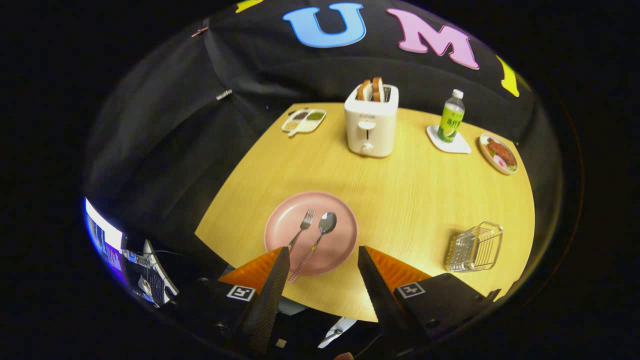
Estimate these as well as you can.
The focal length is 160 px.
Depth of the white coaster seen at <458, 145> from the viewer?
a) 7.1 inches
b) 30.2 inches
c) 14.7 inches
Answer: c
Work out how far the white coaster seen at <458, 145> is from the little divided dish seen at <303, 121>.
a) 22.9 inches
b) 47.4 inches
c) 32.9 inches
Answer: a
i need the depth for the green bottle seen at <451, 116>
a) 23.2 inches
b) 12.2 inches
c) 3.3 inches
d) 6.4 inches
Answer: b
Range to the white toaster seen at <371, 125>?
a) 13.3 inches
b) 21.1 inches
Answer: a
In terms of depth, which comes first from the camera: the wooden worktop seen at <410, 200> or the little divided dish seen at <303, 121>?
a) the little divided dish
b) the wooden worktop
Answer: b
